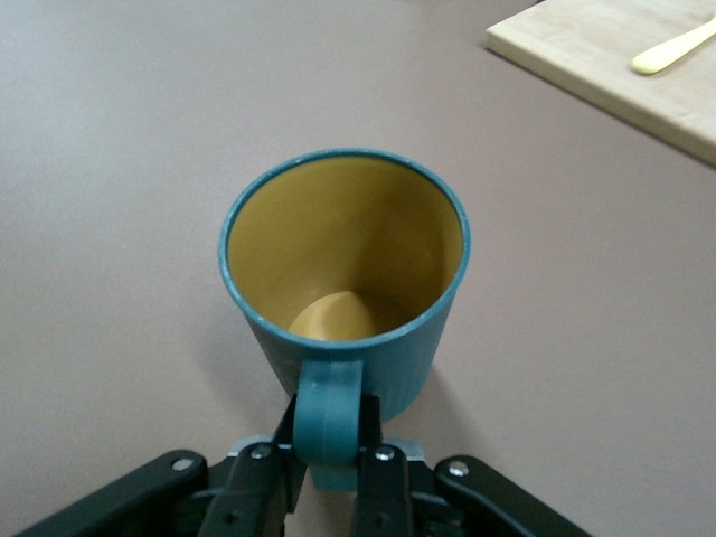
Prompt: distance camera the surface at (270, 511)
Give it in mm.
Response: 94 mm

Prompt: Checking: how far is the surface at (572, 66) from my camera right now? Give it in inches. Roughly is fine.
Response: 14 in

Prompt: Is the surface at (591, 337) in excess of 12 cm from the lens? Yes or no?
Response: yes

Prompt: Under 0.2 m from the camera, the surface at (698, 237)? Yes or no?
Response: no

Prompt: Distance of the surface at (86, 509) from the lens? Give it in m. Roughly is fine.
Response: 0.10 m

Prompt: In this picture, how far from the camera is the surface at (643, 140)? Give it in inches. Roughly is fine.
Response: 12 in

